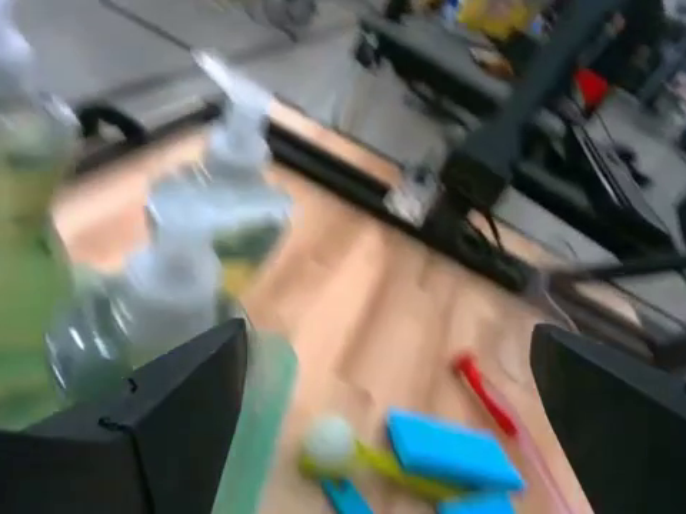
| farther of the spot at (325, 149) and the spot at (233, 383) | the spot at (325, 149) |
| the spot at (358, 391) camera range | 41.9 cm |
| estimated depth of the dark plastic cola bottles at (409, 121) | not found |
